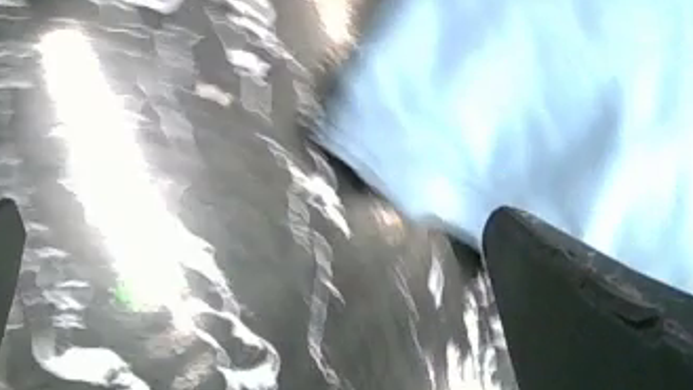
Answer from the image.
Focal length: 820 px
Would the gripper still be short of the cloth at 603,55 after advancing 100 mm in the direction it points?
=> Yes.
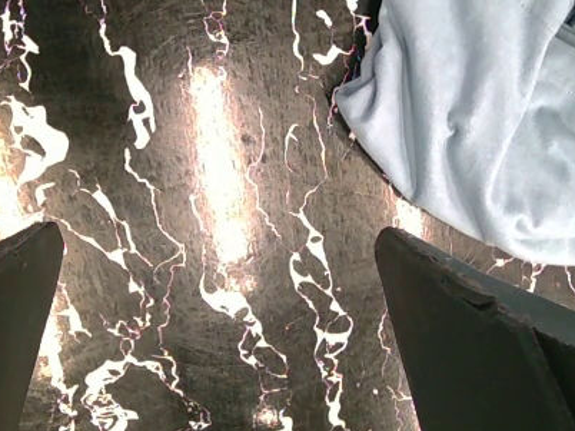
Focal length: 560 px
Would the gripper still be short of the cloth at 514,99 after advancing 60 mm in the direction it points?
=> Yes.
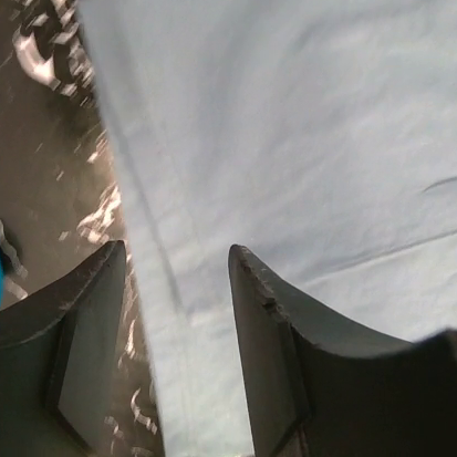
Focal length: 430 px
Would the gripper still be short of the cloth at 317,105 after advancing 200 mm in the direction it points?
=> No.
